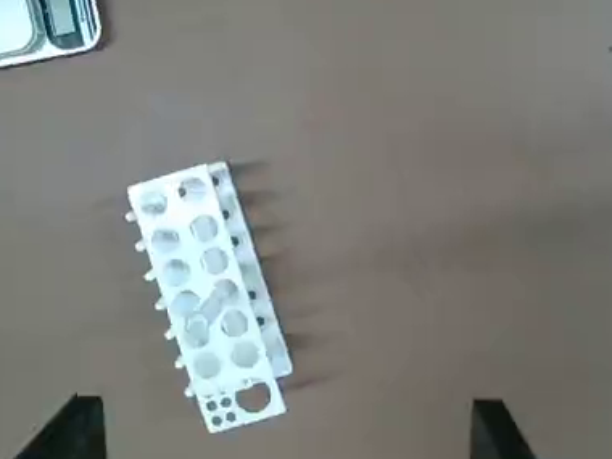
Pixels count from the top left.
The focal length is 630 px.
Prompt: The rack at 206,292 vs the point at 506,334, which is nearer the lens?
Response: It's the rack at 206,292.

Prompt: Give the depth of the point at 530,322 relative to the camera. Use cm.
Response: The point at 530,322 sits about 61.5 centimetres away.

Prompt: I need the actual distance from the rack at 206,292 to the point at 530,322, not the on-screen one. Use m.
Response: Estimated: 0.319 metres.

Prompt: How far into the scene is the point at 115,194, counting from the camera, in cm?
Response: It's 61.6 centimetres away.

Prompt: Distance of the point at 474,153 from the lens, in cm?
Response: I'd estimate 59.4 centimetres.

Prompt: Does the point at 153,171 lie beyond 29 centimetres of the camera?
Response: yes

